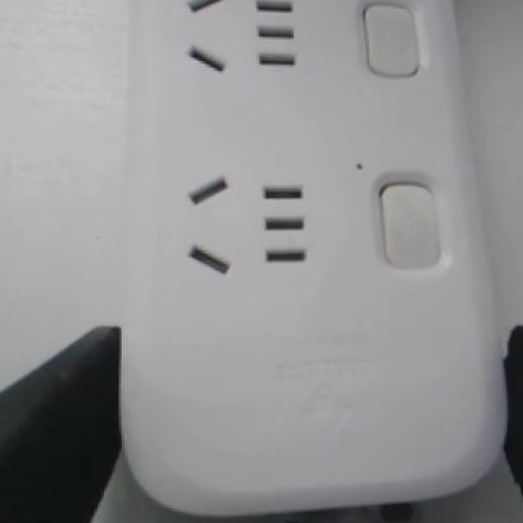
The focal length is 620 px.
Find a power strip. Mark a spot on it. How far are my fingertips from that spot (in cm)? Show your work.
Where the fingertips would meet: pixel (321, 397), depth: about 12.0 cm
Power strip: pixel (312, 353), depth: about 11.3 cm
Ahead = object depth - fingertip depth = 11.3 - 12.0 = -0.7 cm
Right of the fingertips: about -0.2 cm
Down from the fingertips: about -1.0 cm
Total distance = sqrt(ahead^2 + right^2 + down^2) = sqrt((-0.7)^2 + (-0.2)^2 + (-1.0)^2) = 1.2 cm
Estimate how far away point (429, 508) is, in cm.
13.7
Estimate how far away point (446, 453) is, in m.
0.112
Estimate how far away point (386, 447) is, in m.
0.110
